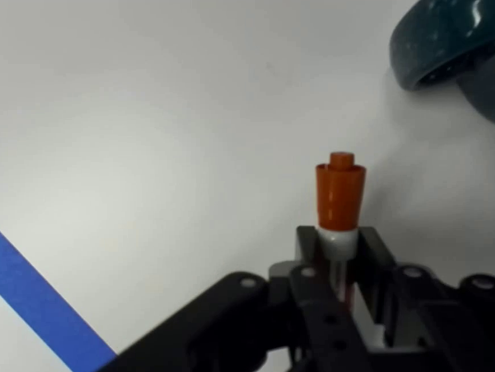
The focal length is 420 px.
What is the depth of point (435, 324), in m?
0.096
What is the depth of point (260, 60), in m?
0.213
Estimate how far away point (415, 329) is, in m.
0.104
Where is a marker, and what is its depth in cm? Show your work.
Pixel: (339, 175)
Edges: (318, 226), (358, 231)
Apparent size = sqrt((358 - 318)**2 + (231 - 226)**2) = 40 px
True size ~ 1.5 cm
Depth = focal length * true size / apparent size = 420 * 1.5 / 40 = 15.8 cm
